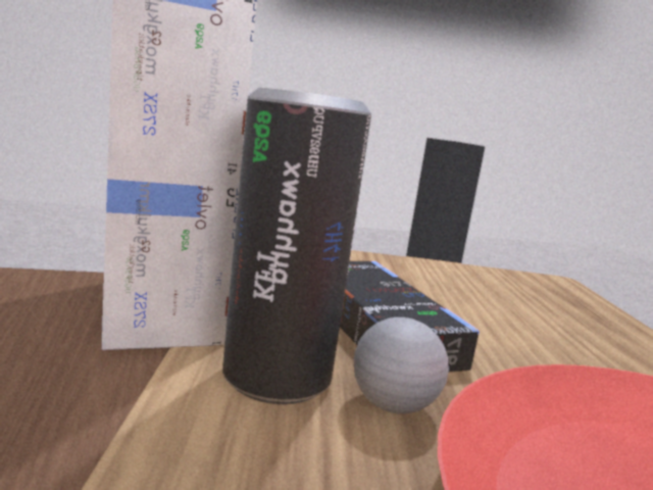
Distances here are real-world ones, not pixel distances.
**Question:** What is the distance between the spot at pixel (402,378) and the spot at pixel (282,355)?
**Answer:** about 5.1cm

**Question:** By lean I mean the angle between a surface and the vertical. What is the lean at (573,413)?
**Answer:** about 57°

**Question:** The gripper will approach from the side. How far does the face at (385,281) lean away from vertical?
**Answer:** about 90°

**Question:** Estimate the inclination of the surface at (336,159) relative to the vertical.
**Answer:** about 0°

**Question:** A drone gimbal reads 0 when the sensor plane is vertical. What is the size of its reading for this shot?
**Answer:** about 14°

